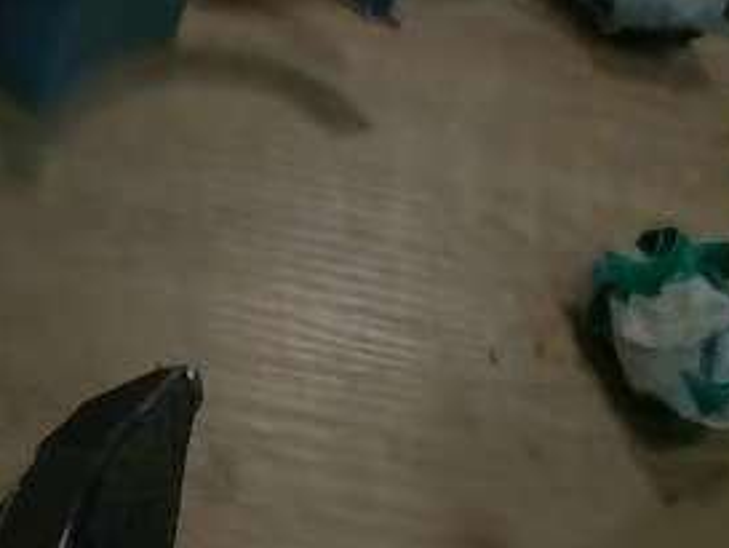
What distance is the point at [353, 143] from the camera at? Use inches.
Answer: 10 inches
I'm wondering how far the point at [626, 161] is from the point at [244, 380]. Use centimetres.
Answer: 12 centimetres
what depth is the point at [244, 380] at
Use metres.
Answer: 0.21 metres
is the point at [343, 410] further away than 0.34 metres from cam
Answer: No
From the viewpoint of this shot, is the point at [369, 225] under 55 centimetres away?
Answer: Yes
